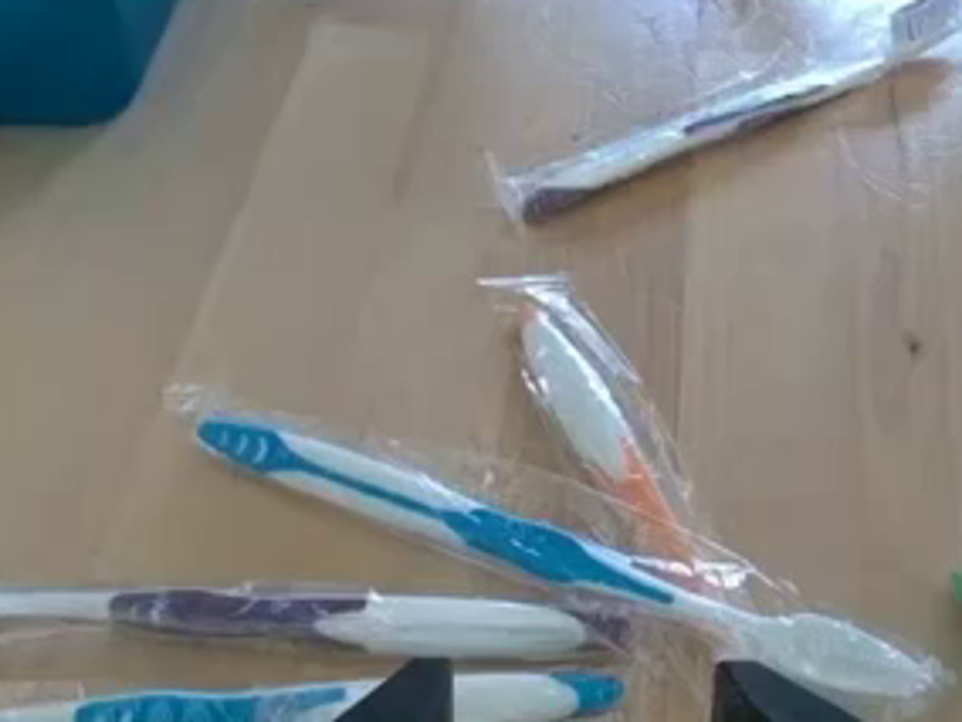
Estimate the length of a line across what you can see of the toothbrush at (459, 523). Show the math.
Physical span: about 18.7 cm
Opposite edges: (197, 431), (925, 687)
Apparent span = sqrt((925 - 197)^2 + (687 - 431)^2) = 772 px
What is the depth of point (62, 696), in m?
0.246
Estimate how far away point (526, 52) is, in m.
0.396
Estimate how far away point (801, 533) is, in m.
0.271
